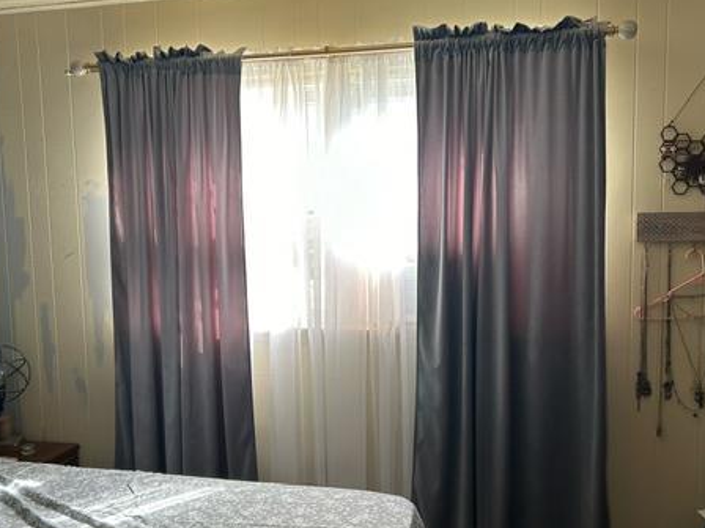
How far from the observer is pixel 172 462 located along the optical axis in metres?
2.76

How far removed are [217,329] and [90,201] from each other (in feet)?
2.83

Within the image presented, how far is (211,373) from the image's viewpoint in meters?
2.73

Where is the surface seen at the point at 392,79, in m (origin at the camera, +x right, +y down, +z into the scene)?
(0.15, -0.71, 2.60)

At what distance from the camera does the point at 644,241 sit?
2.47m

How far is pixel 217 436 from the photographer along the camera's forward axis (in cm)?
275

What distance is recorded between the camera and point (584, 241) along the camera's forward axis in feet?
7.83

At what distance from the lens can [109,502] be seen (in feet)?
6.59

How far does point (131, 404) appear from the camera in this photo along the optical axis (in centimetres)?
284

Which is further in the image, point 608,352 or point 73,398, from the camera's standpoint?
point 73,398

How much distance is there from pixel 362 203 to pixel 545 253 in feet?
2.35

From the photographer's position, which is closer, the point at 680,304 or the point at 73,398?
the point at 680,304

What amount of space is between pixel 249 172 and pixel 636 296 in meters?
1.59

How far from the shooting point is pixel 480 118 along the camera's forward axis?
2469 millimetres

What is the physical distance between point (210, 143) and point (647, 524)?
7.46 ft

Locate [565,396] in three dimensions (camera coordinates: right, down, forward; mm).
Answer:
(792, 495, 2459)

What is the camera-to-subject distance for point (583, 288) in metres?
2.40

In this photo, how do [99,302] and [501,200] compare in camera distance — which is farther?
[99,302]

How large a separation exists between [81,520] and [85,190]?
5.24 ft

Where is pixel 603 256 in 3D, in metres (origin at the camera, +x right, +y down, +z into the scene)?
(0.90, -0.02, 2.40)

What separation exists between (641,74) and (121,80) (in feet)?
6.65
